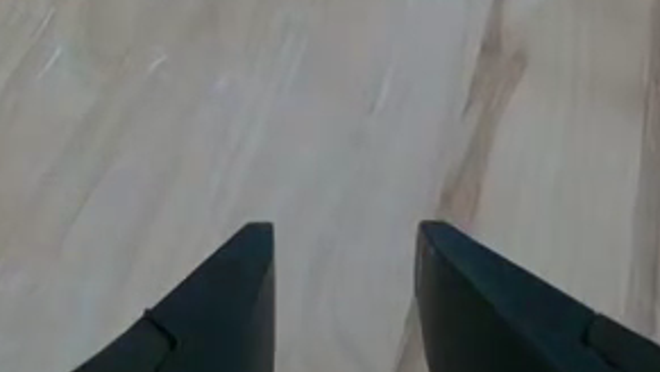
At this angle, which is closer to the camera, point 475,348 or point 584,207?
point 475,348

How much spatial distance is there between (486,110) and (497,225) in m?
0.036

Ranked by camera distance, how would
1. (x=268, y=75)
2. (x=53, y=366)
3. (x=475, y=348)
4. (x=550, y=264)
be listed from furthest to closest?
(x=268, y=75), (x=550, y=264), (x=53, y=366), (x=475, y=348)

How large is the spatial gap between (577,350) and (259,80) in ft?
0.481

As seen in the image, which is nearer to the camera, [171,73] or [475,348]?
[475,348]

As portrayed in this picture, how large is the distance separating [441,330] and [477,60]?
134mm

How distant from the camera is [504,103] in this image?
0.207 m

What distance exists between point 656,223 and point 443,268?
0.396 feet

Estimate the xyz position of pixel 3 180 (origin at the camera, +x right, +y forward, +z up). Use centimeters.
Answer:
(-8.2, 18.0, 0.1)

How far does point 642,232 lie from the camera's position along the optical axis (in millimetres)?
190

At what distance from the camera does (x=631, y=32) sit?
0.226 m

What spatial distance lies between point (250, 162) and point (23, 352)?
7.0 centimetres

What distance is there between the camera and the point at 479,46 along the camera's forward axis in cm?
21.7

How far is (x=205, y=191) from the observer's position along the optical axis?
0.604ft

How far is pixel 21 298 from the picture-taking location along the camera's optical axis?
6.52 inches

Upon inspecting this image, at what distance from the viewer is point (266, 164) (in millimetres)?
190

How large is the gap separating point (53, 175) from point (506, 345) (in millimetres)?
139

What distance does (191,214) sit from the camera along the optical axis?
18.1 cm

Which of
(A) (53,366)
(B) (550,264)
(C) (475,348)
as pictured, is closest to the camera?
(C) (475,348)

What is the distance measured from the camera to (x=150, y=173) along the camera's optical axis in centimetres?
18.5

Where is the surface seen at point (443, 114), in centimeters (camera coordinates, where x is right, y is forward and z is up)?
(3.1, 20.3, 2.0)

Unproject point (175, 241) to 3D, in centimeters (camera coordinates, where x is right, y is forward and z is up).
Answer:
(-3.7, 17.6, -1.3)
